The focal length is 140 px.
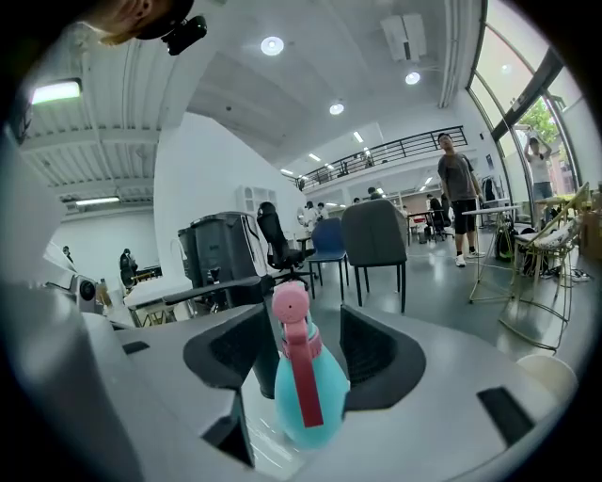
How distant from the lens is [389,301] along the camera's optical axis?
104.3 centimetres

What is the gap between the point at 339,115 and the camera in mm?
4634

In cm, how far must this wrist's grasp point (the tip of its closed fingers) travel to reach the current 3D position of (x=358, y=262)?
91.8

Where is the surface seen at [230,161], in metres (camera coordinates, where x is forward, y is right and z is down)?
(2.658, -1.513, -1.656)

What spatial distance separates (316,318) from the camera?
1.036 metres

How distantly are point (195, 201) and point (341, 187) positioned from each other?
5.338 m

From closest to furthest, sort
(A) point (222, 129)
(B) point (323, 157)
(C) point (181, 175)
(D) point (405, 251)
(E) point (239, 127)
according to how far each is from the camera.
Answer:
1. (D) point (405, 251)
2. (C) point (181, 175)
3. (A) point (222, 129)
4. (E) point (239, 127)
5. (B) point (323, 157)

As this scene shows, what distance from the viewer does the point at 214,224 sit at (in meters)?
1.290

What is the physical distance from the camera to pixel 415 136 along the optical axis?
3.684 meters

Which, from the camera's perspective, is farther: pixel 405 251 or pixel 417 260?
pixel 417 260

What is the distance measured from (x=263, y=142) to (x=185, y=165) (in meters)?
5.536

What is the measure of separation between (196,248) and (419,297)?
2.449 meters

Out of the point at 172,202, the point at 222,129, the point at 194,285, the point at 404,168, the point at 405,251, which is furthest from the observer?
the point at 404,168

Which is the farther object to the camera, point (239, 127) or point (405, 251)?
point (239, 127)

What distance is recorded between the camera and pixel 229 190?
2572 mm

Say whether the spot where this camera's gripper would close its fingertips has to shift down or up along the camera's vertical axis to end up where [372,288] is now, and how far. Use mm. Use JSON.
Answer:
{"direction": "down", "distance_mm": 485}

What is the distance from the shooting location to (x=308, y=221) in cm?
399.7

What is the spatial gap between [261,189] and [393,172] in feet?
15.251

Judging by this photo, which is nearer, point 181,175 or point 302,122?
point 181,175

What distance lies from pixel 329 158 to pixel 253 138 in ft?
13.368

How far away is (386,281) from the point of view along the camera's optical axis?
146.2 centimetres

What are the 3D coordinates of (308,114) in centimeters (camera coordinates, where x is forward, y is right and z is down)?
(477.0, 31.8, -512.5)

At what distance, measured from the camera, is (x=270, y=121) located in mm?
5035

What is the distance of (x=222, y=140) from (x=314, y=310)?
3579 mm

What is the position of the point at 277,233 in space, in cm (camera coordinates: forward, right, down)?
(159.7, -26.5, -5.1)

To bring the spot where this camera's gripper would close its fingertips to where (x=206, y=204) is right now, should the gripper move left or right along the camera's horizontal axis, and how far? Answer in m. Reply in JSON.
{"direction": "left", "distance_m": 1.631}

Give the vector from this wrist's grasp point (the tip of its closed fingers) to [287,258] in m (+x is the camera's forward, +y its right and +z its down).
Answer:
(1.491, -0.152, 0.174)
